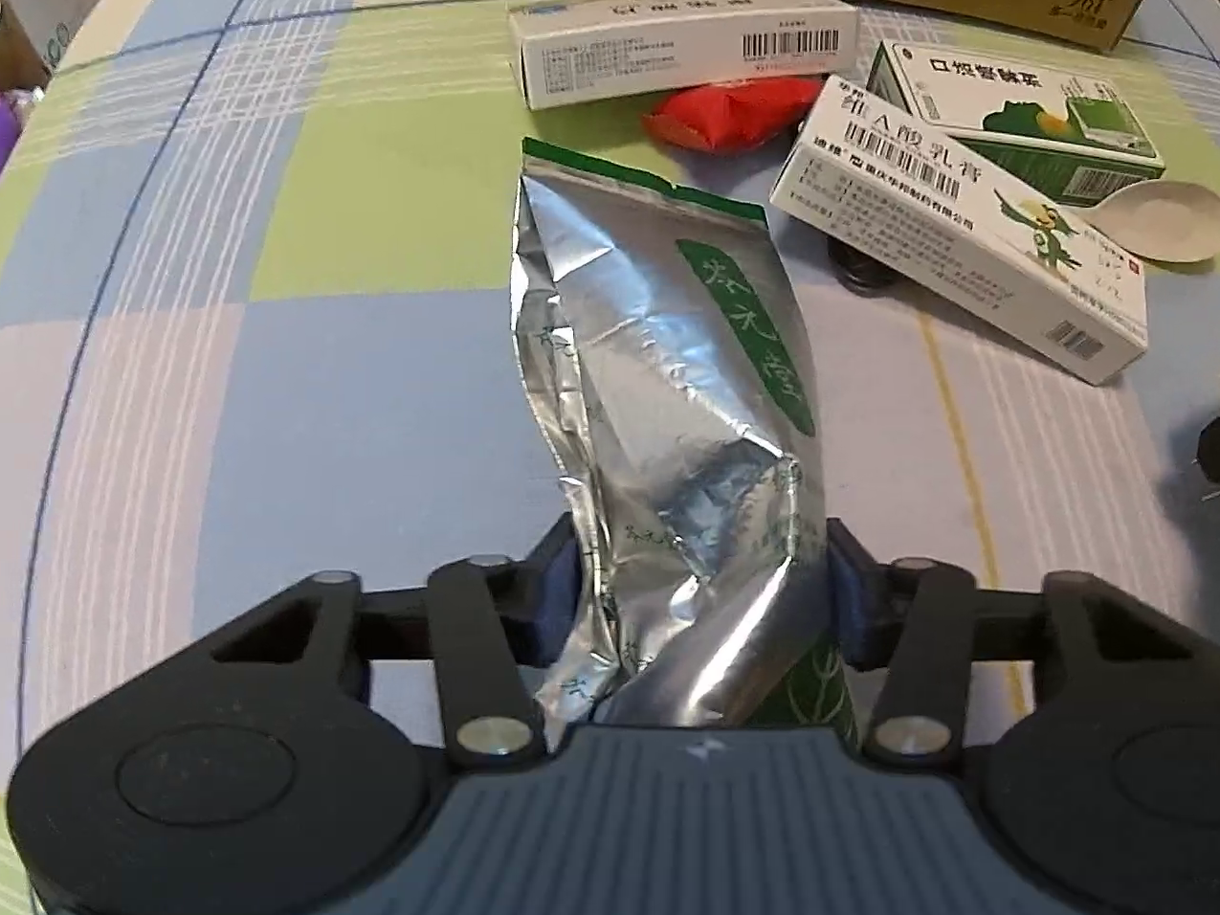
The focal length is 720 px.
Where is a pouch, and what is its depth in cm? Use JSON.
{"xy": [662, 363], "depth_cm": 13.8}
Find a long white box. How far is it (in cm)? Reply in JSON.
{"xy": [681, 37], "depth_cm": 22.2}
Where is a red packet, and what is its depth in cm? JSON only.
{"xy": [729, 114], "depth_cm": 22.1}
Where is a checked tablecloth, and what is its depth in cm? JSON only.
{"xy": [241, 286], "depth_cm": 19.9}
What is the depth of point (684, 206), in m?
0.172
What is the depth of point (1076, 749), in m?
0.053
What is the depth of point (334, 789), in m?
0.048
